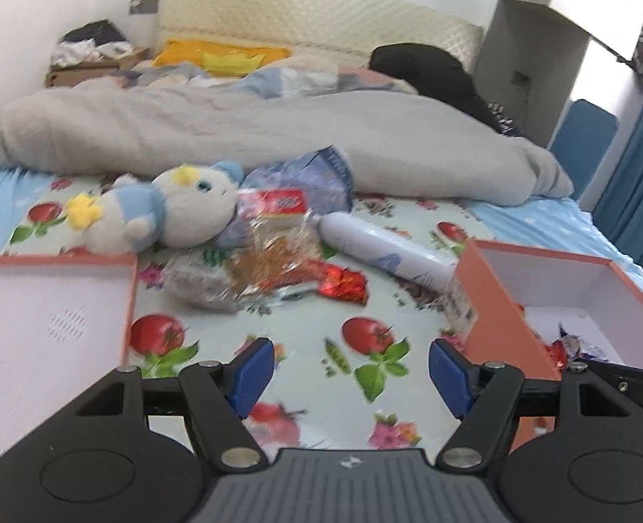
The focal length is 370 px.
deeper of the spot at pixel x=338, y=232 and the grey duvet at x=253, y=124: The grey duvet at x=253, y=124
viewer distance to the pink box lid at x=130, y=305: 387 millimeters
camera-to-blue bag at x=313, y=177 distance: 601 millimeters
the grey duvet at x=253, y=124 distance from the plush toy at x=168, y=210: 388 millimeters
